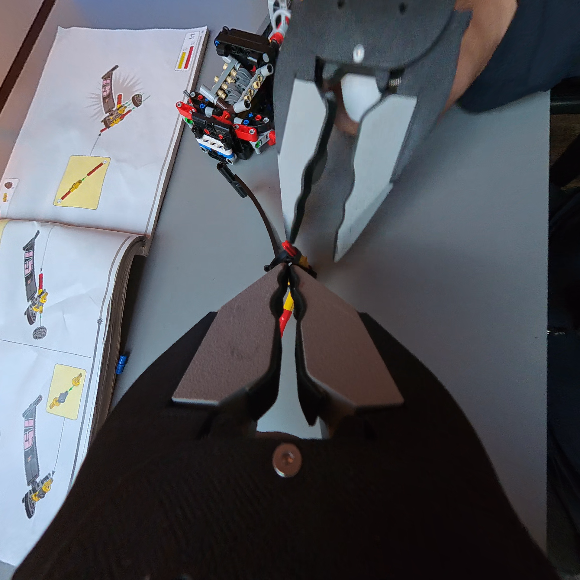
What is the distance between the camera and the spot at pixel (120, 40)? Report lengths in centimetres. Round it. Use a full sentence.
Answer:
Looking through the camera, the spot at pixel (120, 40) is about 29 centimeters away.
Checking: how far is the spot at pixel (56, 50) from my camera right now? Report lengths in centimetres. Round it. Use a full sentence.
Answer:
The camera sees the spot at pixel (56, 50) at a depth of 29 centimeters.
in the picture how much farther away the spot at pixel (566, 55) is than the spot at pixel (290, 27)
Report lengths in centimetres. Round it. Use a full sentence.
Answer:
Behind the spot at pixel (290, 27), at a greater camera distance, sits the spot at pixel (566, 55), by 5 centimeters.
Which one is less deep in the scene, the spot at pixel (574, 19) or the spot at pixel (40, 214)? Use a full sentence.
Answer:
Comparing the spot at pixel (574, 19) and the spot at pixel (40, 214), the smaller distance from the camera belongs to the spot at pixel (574, 19).
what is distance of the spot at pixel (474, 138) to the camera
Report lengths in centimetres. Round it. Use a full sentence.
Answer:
The spot at pixel (474, 138) has a depth from the camera of 21 centimeters.
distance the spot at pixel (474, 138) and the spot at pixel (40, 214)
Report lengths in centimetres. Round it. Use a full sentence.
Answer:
Measured in 3D, the distance from the spot at pixel (474, 138) to the spot at pixel (40, 214) is 42 centimeters.
